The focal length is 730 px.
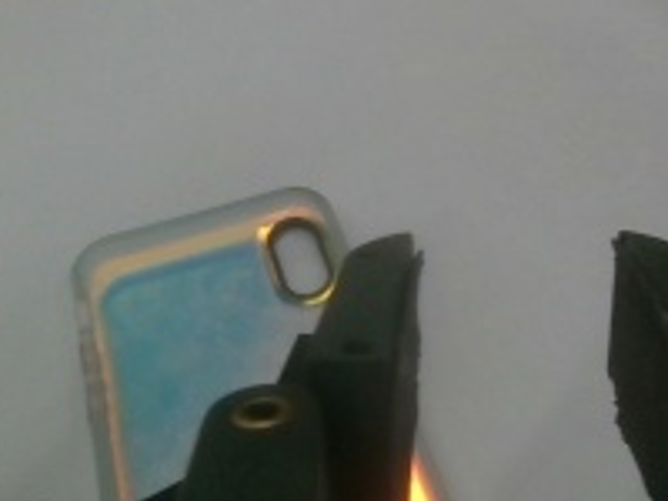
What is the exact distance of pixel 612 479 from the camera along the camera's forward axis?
17.4 centimetres

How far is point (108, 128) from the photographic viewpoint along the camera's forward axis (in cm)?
26.1

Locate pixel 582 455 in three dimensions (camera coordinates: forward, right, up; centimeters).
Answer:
(17.8, 6.4, -5.3)

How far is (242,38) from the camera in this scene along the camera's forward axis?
287mm

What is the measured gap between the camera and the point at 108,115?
26.5 centimetres

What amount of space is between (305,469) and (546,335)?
0.150m

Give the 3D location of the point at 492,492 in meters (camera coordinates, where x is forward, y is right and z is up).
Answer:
(0.175, 0.039, -0.060)

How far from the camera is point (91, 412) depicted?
19.7 centimetres

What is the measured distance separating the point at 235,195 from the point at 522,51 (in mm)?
126

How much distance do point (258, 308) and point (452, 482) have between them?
73 mm

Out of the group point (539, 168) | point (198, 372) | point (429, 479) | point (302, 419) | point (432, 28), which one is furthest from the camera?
point (432, 28)

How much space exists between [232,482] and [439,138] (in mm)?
201

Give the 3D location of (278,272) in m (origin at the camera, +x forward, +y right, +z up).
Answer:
(0.219, -0.015, -0.006)

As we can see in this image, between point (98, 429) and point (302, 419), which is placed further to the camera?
point (98, 429)

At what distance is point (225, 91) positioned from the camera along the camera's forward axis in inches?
10.61

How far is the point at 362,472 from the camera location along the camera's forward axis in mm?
78

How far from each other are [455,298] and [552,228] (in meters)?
0.042

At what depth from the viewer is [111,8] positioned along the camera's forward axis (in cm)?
30.2

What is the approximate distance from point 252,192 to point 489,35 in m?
0.119

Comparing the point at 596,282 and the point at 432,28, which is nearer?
the point at 596,282

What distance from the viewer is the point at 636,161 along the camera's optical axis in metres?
0.238

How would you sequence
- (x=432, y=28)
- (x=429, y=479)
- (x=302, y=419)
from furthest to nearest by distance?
(x=432, y=28)
(x=429, y=479)
(x=302, y=419)

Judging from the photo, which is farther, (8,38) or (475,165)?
(8,38)
